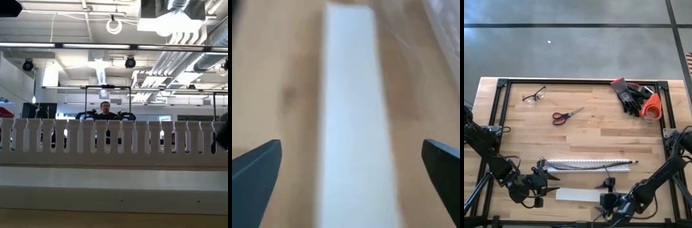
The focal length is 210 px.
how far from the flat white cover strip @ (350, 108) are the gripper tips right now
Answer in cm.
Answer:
7.0
